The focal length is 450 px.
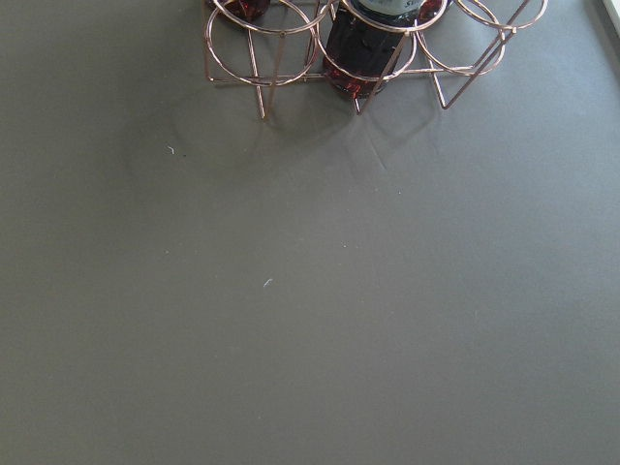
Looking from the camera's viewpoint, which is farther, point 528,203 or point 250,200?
point 528,203

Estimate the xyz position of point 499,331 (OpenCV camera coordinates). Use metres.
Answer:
(0.164, 0.084, 0.392)

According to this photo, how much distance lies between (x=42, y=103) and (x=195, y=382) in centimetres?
25.7

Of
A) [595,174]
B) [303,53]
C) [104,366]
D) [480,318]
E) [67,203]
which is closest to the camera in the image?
[104,366]

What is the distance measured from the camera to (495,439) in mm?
366

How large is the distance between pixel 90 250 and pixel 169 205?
0.067 meters

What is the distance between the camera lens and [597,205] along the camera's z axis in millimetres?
450

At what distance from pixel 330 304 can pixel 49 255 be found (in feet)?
0.717

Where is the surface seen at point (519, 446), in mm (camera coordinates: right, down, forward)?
(172, 173, 369)

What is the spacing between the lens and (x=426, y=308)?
385 mm

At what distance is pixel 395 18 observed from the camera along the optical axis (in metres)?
0.339

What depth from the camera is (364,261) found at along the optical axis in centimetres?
38.5

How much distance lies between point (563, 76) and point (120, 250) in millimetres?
481

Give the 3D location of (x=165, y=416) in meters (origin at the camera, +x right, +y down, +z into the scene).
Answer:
(-0.105, 0.130, 0.324)

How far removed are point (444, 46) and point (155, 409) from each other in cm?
43.1

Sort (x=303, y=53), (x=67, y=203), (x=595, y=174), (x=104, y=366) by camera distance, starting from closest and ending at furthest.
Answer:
(x=104, y=366)
(x=67, y=203)
(x=303, y=53)
(x=595, y=174)

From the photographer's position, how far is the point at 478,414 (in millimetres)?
369

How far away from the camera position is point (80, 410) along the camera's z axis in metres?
0.314

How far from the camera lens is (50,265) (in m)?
0.336

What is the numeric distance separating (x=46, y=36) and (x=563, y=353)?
528mm

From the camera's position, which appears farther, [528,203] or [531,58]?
[531,58]

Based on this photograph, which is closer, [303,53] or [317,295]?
[317,295]

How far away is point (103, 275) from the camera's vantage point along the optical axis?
34.1cm
